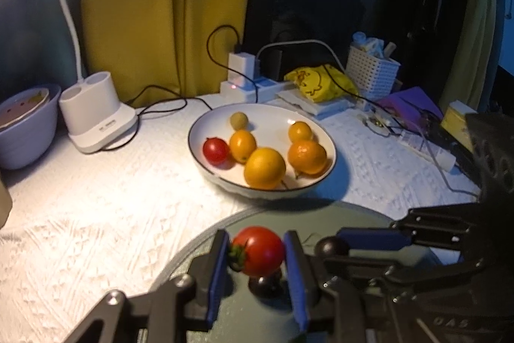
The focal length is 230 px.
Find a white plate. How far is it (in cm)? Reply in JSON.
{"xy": [270, 122], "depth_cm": 33.2}
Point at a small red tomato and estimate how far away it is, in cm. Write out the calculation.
Location: (257, 254)
Endpoints: (257, 226), (257, 277)
Size in pixels = 277 - 226 = 51 px
Actual size ≈ 2.5 cm
Depth = focal length × actual size / size in pixels = 230 × 2.5 / 51 = 11.3 cm
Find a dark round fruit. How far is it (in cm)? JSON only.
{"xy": [331, 245], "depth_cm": 15.8}
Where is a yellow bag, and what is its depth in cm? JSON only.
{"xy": [314, 81], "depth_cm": 37.5}
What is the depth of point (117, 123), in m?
0.28
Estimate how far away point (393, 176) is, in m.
0.29
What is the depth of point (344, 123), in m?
0.39
